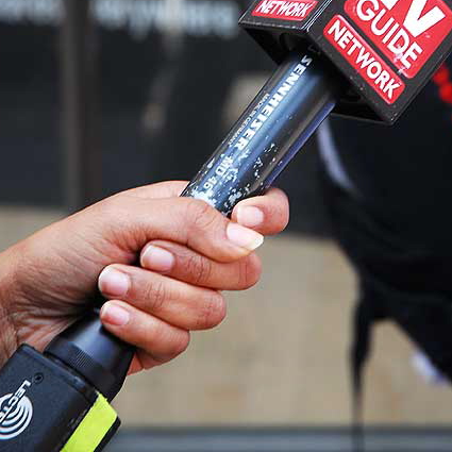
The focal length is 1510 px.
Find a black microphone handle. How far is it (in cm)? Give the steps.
Pixel: (223, 189)
Endpoints: (77, 371), (325, 62)
Apparent span = √((325 − 77)² + (371 − 62)²) = 396 px
Actual span ≈ 17.3 cm
Depth = focal length × actual span / apparent span = 1510 × 17.3 / 396 = 66.0 cm
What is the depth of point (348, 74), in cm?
66.2
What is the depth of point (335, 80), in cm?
67.2
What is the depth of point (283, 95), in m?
0.66
